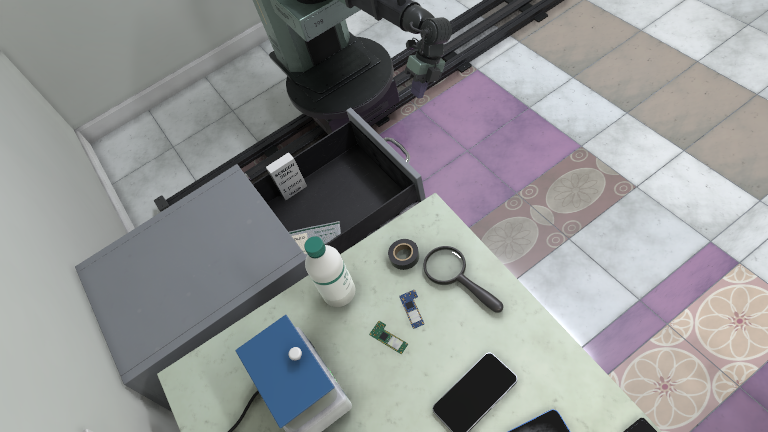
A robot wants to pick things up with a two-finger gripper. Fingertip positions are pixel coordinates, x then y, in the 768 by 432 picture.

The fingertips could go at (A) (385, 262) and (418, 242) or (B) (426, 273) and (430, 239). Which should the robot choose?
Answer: A

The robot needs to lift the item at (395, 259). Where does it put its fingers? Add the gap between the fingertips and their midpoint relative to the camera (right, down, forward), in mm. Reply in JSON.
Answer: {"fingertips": [[385, 261], [423, 250]], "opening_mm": 81, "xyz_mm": [42, 82, 1181]}

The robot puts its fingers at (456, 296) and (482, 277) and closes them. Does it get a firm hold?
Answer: Yes

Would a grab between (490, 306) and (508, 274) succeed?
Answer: No

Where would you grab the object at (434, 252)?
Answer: [[459, 291], [472, 268]]

